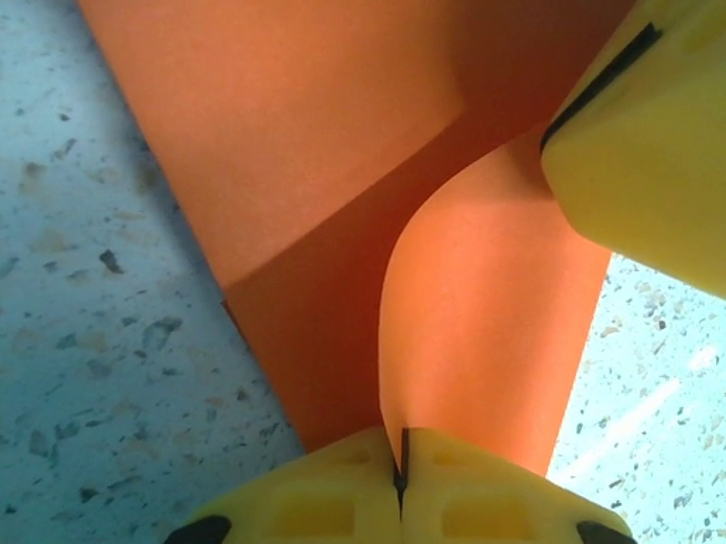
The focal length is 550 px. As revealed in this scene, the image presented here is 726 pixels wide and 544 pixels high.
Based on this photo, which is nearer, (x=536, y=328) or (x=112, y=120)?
(x=112, y=120)

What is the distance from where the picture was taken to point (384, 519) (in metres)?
0.064

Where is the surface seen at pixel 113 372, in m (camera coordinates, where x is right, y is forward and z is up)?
(-0.035, 0.080, -0.014)

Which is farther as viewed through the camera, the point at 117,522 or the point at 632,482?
the point at 632,482

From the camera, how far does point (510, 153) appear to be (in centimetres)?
9.6

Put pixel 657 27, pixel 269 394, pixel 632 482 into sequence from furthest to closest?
pixel 632 482
pixel 269 394
pixel 657 27

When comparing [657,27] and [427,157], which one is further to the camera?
[427,157]

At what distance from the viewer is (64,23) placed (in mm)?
72

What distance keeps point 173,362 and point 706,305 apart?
115 millimetres

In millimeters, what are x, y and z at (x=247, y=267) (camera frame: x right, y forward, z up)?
(-17, 84, 1)

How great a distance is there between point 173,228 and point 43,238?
0.016 m

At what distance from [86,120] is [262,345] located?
1.56 inches

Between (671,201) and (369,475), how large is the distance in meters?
0.051

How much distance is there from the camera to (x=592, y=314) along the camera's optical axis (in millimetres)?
106

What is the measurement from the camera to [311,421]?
0.090 meters

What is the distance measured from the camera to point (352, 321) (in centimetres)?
9.1

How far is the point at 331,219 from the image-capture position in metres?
0.088

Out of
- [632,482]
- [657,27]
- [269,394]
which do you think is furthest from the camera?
[632,482]

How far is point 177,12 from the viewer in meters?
0.076

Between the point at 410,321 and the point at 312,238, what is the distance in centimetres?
2.2

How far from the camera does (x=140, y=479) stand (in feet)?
0.271

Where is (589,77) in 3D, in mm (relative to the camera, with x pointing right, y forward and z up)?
(34, 78, 29)
